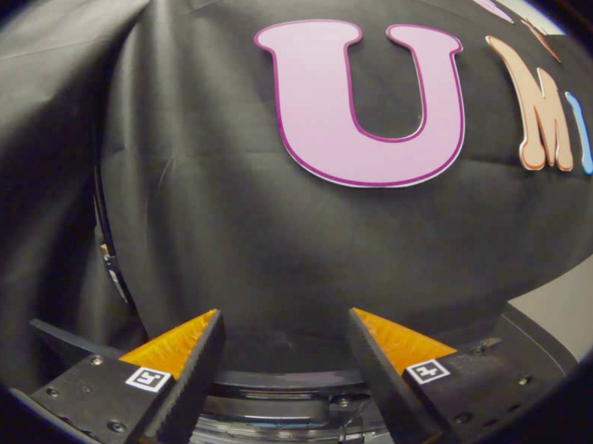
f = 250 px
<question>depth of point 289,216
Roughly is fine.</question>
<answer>31 centimetres.</answer>
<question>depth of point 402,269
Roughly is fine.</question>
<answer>31 centimetres.</answer>
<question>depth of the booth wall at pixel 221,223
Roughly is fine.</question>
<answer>32 centimetres.</answer>
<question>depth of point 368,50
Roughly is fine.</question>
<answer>25 centimetres.</answer>
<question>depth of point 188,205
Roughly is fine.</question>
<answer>31 centimetres.</answer>
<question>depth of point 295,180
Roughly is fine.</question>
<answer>30 centimetres.</answer>
